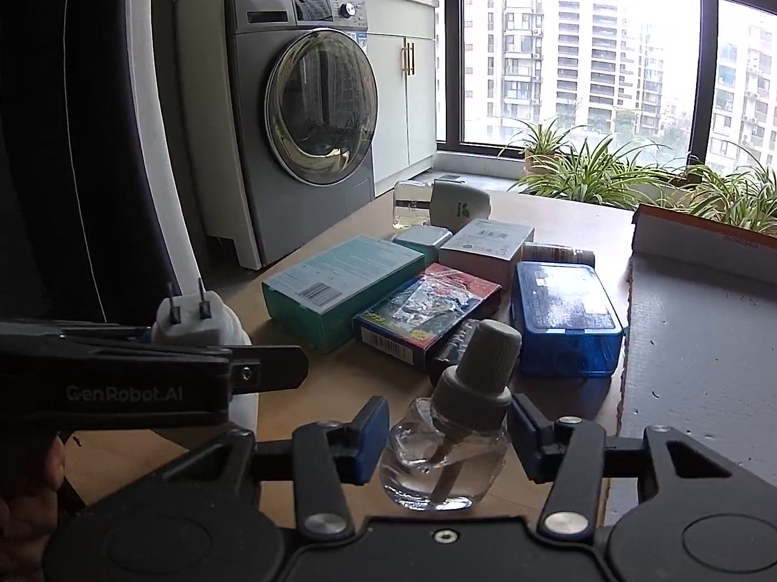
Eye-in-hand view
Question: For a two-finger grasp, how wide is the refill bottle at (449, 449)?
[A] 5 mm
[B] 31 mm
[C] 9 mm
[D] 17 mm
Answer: B

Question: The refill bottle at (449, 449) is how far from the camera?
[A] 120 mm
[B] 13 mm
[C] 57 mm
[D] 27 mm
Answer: A

